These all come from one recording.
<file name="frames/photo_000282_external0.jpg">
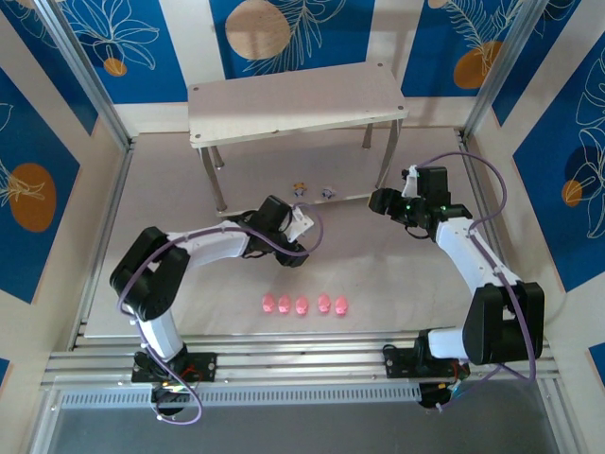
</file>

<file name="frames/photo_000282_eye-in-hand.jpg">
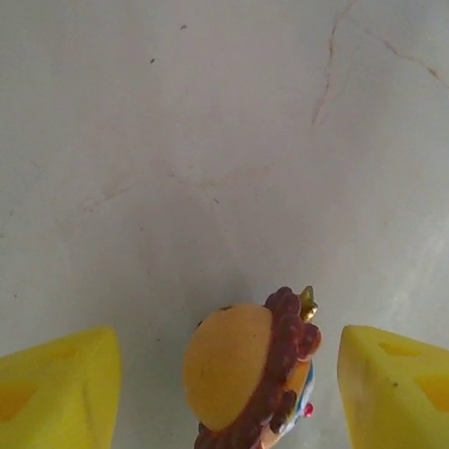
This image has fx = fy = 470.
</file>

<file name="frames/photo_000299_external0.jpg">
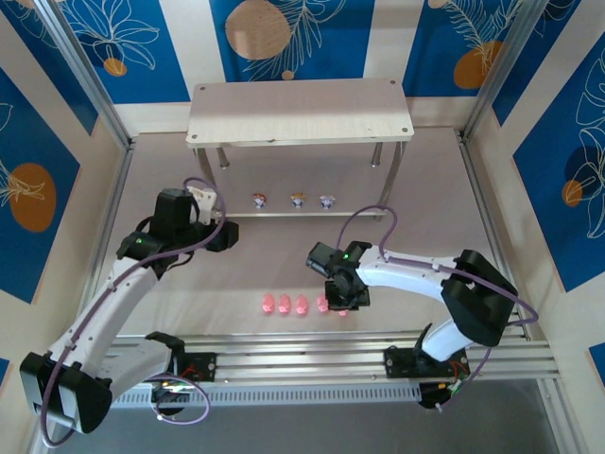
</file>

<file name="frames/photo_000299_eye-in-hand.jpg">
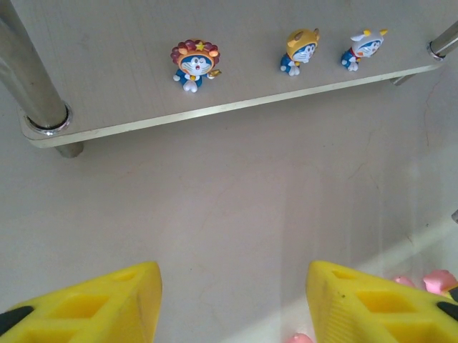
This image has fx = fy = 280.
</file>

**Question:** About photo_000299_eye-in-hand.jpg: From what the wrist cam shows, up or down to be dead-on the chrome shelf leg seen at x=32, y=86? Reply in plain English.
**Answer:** Go up to aim at the chrome shelf leg seen at x=32, y=86.

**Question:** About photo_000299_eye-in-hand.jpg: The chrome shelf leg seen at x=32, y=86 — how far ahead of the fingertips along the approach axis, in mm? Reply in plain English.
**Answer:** Approximately 97 mm.

